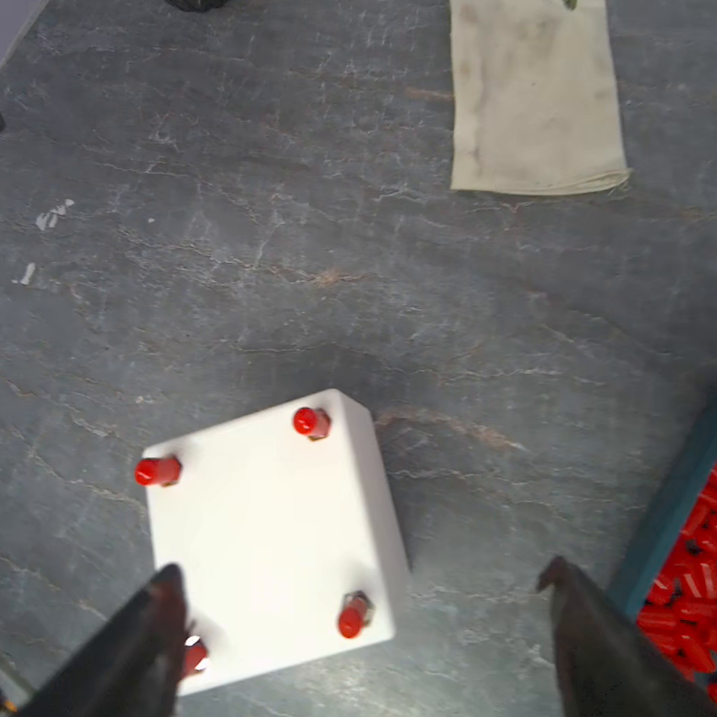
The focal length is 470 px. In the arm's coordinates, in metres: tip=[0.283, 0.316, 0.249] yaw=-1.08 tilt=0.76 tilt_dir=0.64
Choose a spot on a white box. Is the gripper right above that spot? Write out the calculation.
White box: at (275, 524)
Where the gripper would land: (414, 515)
Error right in the picture ~ -0.062 m
Error up in the picture ~ 0.001 m
Picture right, in the arm's axes = (cos(yaw), sin(yaw)) = (cos(-1.08), sin(-1.08)) = (0.471, -0.882)
Picture up, in the arm's axes = (-sin(yaw), cos(yaw)) = (0.882, 0.471)
Move = error right * picture right + error up * picture up = -0.062 * (0.471, -0.882) + 0.001 * (0.882, 0.471) = (-0.028, 0.055) m
Target = tip + move = (0.283, 0.316) + (-0.028, 0.055) = (0.255, 0.371) m
Length of the move = sqrt((-0.028)**2 + 0.055**2) = 0.062 m
Lined up (within 0.02 m)? 0.062 >= 0.02, so no
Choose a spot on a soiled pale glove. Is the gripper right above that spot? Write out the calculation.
Soiled pale glove: at (534, 73)
Where the gripper would land: (414, 515)
Error right in the picture ~ 0.101 m
Error up in the picture ~ 0.310 m
Picture right, in the arm's axes = (cos(yaw), sin(yaw)) = (cos(-1.08), sin(-1.08)) = (0.471, -0.882)
Picture up, in the arm's axes = (-sin(yaw), cos(yaw)) = (0.882, 0.471)
Move = error right * picture right + error up * picture up = 0.101 * (0.471, -0.882) + 0.310 * (0.882, 0.471) = (0.321, 0.057) m
Target = tip + move = (0.283, 0.316) + (0.321, 0.057) = (0.604, 0.373) m
Length of the move = sqrt(0.321**2 + 0.057**2) = 0.326 m
Lined up (within 0.02 m)? 0.326 >= 0.02, so no
